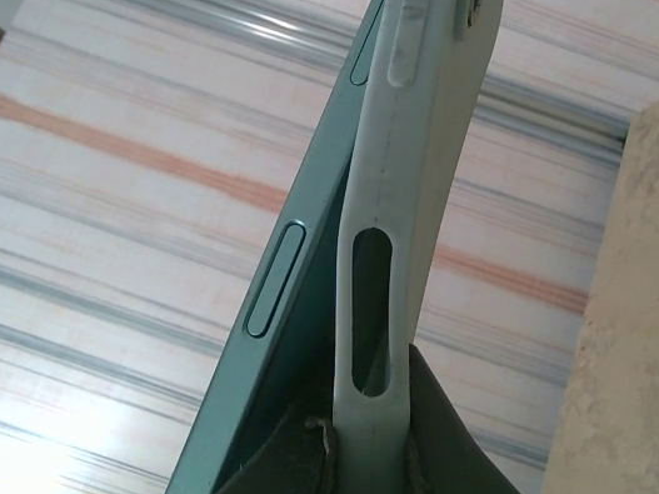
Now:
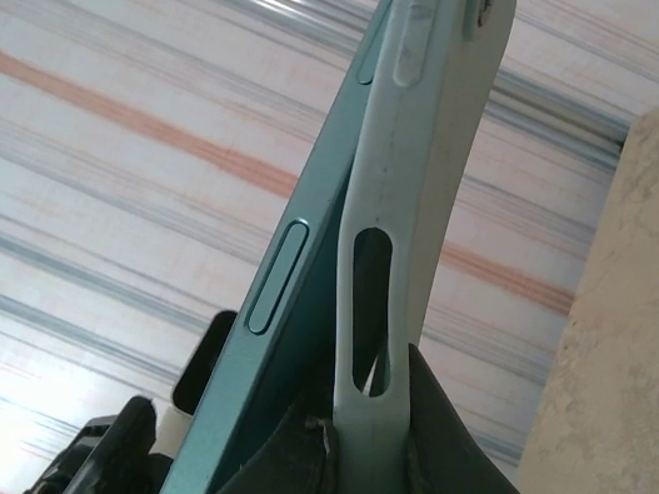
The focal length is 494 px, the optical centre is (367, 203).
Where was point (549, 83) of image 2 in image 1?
[546, 87]
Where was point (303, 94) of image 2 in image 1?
[305, 117]
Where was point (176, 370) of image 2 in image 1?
[201, 396]
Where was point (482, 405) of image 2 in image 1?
[505, 411]
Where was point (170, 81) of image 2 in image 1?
[177, 116]
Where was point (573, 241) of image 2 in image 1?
[583, 241]
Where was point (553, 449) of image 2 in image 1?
[578, 451]
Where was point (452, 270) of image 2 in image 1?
[464, 278]
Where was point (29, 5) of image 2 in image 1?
[39, 54]
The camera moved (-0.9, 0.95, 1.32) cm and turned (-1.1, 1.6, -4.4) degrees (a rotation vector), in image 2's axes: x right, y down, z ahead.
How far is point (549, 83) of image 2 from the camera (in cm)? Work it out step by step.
Same point in image 1: (546, 87)
Lens distortion: small
Without the rotation = (546, 87) rotated by (1.1, -1.6, 4.4) degrees = (540, 92)
Shift in x = 540 - 549 = -9 px, too small to triangulate
Depth by eye ≈ 69.3 cm
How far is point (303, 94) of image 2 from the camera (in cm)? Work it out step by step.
Same point in image 1: (305, 117)
Lens distortion: small
Without the rotation = (305, 117) rotated by (1.1, -1.6, 4.4) degrees = (298, 102)
Shift in y = 102 - 94 = 8 px, too small to triangulate
Depth by eye ≈ 72.6 cm
